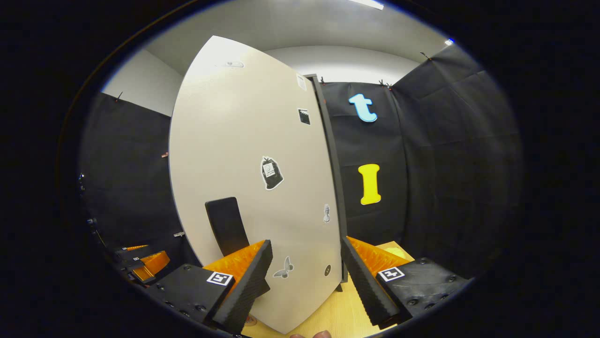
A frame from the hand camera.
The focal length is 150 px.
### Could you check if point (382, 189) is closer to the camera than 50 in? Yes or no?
yes

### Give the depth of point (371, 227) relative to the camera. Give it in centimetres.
95.1 cm

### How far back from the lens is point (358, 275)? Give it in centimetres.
7.9 cm

